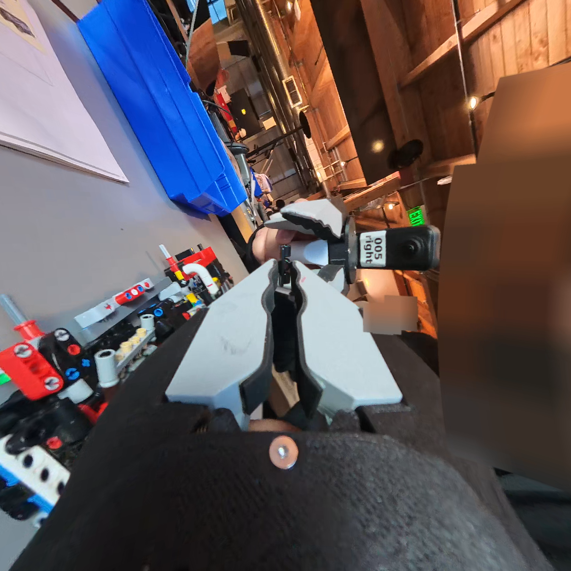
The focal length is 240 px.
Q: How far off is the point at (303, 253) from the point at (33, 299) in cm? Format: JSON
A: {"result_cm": 19.8}
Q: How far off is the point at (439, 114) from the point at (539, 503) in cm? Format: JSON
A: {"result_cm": 432.4}
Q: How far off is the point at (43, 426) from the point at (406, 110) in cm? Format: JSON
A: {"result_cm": 463.9}
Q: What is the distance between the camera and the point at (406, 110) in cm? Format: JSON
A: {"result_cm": 346.9}
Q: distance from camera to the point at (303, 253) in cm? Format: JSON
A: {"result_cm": 24.6}
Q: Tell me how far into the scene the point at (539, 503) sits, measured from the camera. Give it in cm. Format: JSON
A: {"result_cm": 20.8}
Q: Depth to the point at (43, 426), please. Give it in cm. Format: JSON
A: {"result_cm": 8.7}
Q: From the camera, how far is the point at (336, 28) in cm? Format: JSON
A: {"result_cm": 328.0}
